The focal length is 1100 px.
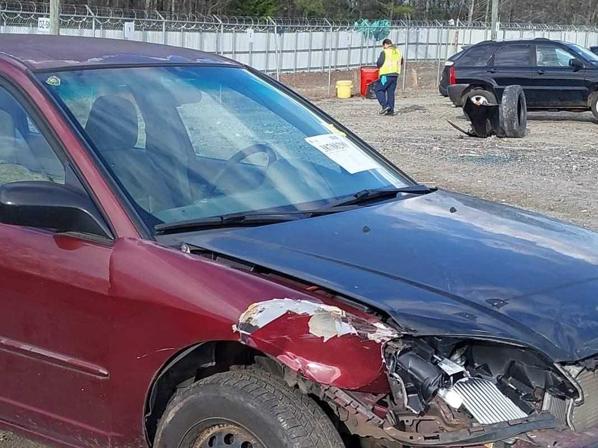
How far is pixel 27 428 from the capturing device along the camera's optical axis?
384 cm

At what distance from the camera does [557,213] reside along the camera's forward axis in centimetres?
1099

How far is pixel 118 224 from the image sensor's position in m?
3.57

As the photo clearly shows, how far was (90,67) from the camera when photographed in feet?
13.8

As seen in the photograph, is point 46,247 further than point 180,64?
No

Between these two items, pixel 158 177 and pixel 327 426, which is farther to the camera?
pixel 158 177

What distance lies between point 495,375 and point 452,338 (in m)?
0.19

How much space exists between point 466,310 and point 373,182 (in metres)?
1.35

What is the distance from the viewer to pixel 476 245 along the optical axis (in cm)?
379

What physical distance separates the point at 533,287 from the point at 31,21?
3047 cm

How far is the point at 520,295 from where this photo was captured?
342 cm

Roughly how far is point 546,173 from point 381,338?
1154cm

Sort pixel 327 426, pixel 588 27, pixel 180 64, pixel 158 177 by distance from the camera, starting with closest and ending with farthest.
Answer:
pixel 327 426
pixel 158 177
pixel 180 64
pixel 588 27

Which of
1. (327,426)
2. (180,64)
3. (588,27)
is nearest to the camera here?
(327,426)

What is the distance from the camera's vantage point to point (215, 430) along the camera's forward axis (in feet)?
11.0

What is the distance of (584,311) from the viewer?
3.47m

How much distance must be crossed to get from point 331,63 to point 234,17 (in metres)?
11.9

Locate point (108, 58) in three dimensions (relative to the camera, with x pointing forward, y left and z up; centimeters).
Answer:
(434, 76, 66)

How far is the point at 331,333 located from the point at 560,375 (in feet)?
2.29

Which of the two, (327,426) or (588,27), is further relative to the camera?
(588,27)

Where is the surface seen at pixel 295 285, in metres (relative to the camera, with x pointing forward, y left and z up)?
(3.29, 0.01, -0.18)

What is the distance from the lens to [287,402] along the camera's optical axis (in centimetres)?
320

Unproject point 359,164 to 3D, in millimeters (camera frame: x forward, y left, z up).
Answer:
(4638, -250, 249)
